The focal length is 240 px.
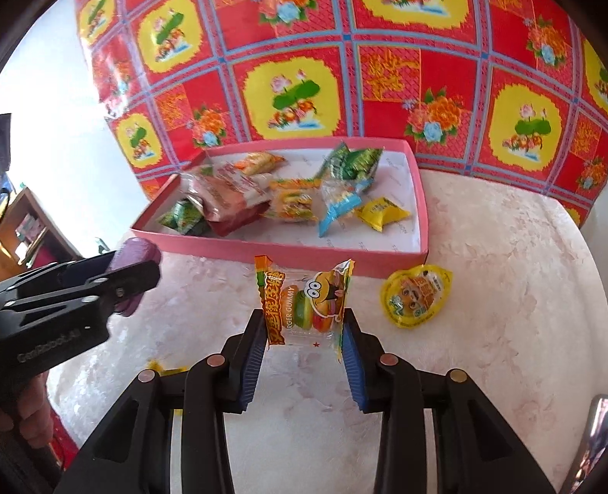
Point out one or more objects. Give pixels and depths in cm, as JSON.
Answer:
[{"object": "burger gummy packet", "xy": [305, 304], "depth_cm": 10.6}]

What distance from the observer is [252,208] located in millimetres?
192

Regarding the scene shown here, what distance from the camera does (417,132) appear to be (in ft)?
0.748

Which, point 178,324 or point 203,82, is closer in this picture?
point 178,324

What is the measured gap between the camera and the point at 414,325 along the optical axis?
12.8 cm

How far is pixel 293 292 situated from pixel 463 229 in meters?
0.173

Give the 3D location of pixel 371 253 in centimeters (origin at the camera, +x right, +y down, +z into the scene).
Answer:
(4.1, 0.4, 14.1)

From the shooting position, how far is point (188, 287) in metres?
0.183

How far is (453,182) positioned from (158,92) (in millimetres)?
422

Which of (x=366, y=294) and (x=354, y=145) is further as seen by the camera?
(x=354, y=145)

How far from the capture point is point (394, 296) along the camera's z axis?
136 millimetres

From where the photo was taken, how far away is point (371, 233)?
0.191m

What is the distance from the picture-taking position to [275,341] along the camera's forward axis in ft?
0.358

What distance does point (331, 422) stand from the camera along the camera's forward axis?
10.4cm

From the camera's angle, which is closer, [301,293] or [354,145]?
[301,293]

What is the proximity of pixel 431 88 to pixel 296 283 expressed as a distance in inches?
9.65

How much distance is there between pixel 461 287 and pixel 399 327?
0.064 m

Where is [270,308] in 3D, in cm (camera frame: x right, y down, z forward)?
(-1.6, 2.9, 10.9)
